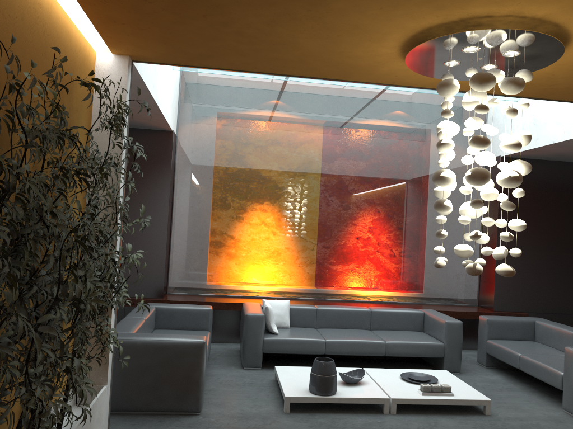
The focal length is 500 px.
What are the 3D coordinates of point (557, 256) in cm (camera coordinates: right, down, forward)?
(424, 66, 777)

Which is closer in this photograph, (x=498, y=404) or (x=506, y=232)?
(x=506, y=232)

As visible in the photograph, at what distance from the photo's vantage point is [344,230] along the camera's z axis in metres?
7.86

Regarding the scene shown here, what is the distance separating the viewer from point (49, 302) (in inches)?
98.2

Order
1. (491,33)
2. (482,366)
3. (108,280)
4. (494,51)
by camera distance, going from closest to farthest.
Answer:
(108,280) → (491,33) → (494,51) → (482,366)

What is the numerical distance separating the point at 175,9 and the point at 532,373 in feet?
17.1

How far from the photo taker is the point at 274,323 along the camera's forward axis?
645 centimetres

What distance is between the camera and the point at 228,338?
7149 mm

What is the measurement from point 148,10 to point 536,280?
7022 mm

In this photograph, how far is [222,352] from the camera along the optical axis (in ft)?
21.7

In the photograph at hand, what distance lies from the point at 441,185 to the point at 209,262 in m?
4.98

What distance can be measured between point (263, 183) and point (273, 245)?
0.98m

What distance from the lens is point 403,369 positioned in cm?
573

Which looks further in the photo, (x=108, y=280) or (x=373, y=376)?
(x=373, y=376)

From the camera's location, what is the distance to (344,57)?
12.2 ft

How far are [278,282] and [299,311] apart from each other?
1.14m

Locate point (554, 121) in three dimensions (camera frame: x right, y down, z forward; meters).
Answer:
(3.49, -1.22, 6.47)

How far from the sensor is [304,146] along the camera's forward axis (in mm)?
7816

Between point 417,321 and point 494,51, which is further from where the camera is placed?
point 417,321

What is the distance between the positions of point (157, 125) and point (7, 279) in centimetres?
510

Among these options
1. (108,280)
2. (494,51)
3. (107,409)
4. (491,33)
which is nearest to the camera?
(108,280)

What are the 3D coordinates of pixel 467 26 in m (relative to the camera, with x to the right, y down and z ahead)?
(1.11, -1.15, 3.04)

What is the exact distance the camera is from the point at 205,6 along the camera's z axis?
298 centimetres
